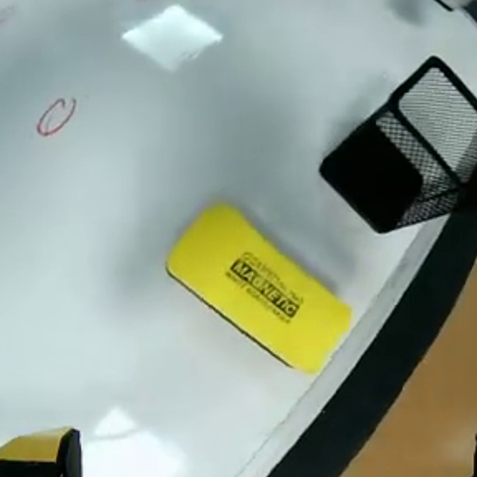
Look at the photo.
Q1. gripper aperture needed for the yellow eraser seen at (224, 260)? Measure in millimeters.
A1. ~49 mm

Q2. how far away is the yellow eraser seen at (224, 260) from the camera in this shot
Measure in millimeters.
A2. ~192 mm

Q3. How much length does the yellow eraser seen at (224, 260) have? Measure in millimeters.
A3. ~110 mm

